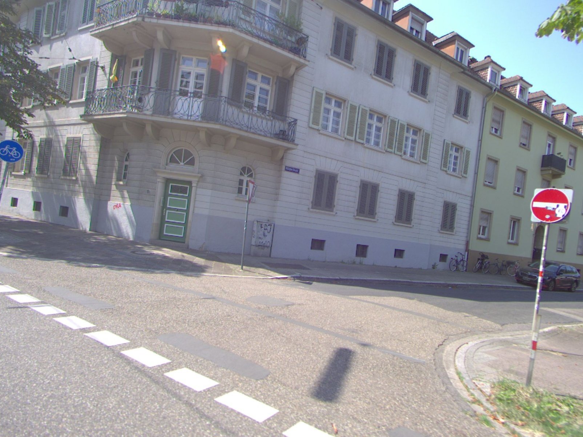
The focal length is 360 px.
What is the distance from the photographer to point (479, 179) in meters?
21.8

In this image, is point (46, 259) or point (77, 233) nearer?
point (46, 259)

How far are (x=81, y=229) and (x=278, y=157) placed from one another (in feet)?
28.9

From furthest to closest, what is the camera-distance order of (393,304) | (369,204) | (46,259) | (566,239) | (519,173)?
(566,239) > (519,173) > (369,204) > (46,259) > (393,304)

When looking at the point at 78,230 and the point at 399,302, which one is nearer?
the point at 399,302

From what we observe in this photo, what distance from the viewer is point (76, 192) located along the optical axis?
53.5 ft

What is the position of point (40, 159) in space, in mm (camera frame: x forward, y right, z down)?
(18421, -12136, -2744)

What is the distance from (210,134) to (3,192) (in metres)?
14.3

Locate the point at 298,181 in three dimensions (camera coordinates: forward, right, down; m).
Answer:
(15.33, 0.31, -1.50)

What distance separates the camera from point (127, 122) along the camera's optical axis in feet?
44.8

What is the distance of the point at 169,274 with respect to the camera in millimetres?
9629

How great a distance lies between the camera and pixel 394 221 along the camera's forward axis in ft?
59.5

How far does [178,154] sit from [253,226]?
4648mm

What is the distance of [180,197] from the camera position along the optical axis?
14242 millimetres

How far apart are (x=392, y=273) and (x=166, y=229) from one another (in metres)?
9.54

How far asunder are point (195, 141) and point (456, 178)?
1497 cm

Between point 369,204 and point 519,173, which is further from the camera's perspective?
point 519,173

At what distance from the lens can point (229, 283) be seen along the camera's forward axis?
931 cm

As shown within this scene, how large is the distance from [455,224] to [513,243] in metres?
6.34

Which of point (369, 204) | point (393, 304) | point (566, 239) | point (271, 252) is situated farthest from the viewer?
point (566, 239)

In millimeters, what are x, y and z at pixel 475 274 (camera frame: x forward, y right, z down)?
(20879, 11107, 3214)

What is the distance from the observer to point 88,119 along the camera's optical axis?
14489 millimetres

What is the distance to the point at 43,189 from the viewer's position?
1805 centimetres
